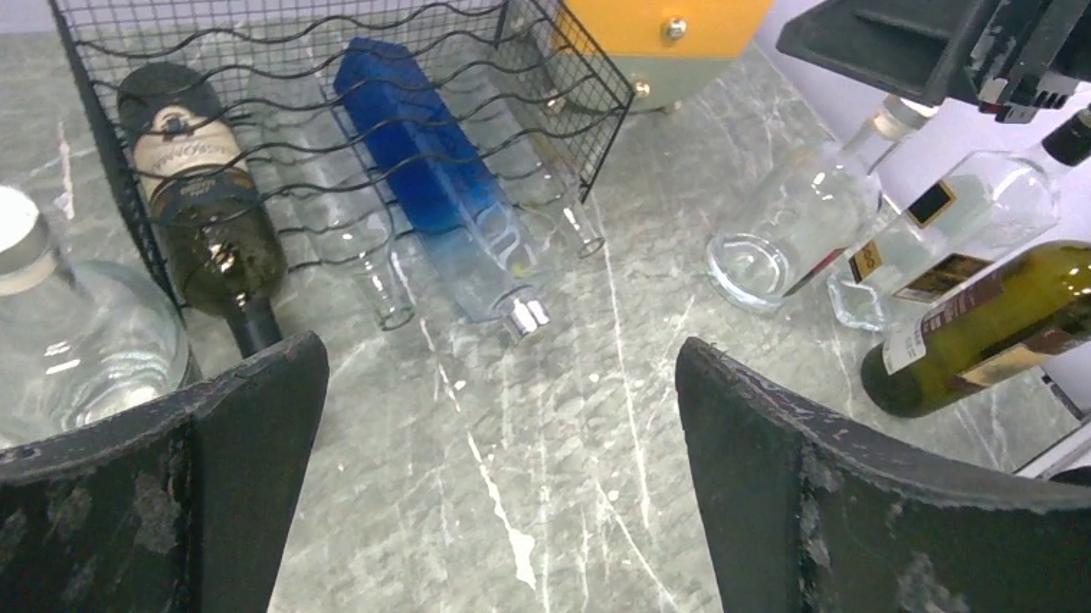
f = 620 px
Suppose the picture is reflected across a vertical line. Would the wine bottle seen at (206, 210) then sit to the left or right of the blue bottle seen at (456, 206)?
(A) left
(B) right
B
Does hugging the right side of the frame give less or more clearance from the rack seen at (249, 23) than hugging the left side?
(A) less
(B) more
B
Would light from a torch held at the blue bottle seen at (456, 206) have to travel left or right across the picture to reach the wine bottle seen at (206, 210)?
(A) right
(B) left
B
